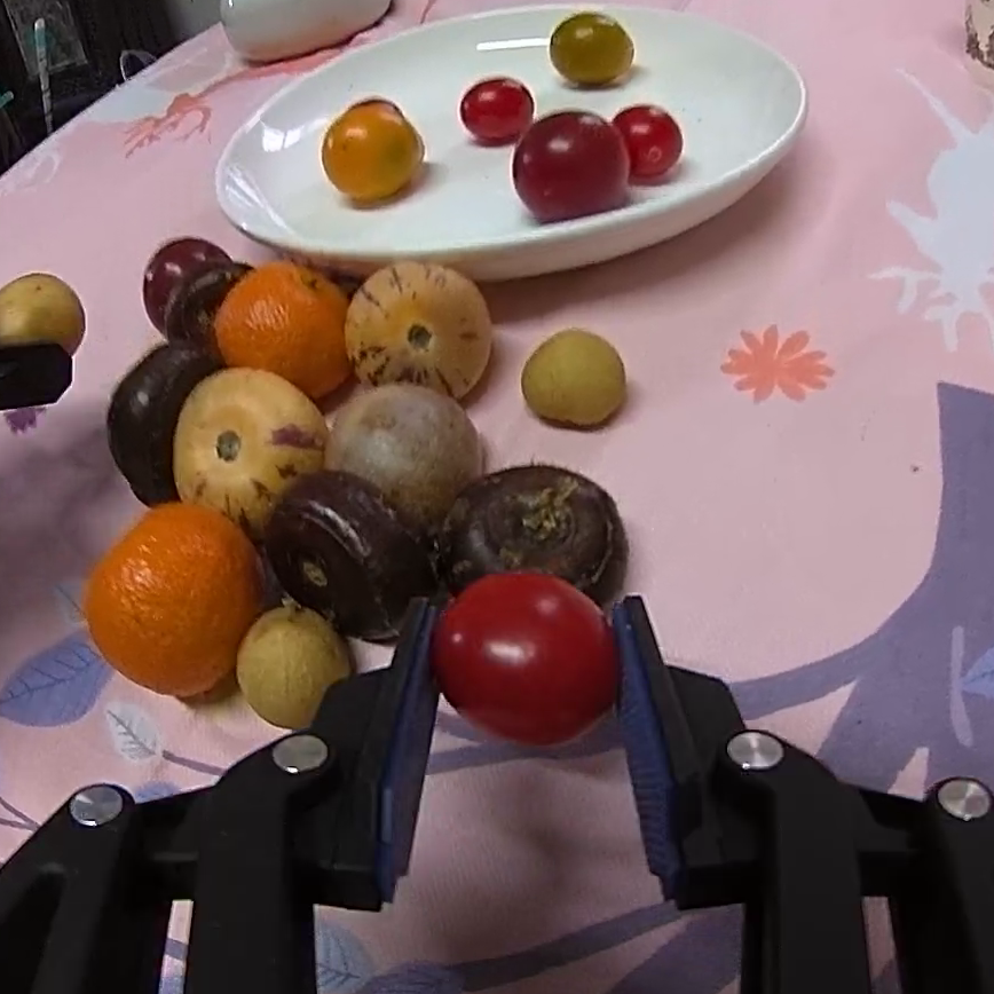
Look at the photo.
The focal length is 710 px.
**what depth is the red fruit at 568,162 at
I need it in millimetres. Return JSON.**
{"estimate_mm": 220}

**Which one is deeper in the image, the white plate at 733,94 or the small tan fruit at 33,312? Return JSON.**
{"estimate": "white plate"}

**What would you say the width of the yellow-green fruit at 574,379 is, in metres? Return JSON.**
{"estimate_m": 0.028}

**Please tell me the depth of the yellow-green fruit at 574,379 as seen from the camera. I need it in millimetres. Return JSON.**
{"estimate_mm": 186}

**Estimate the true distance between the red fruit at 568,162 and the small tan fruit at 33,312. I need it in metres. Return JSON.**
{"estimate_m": 0.176}

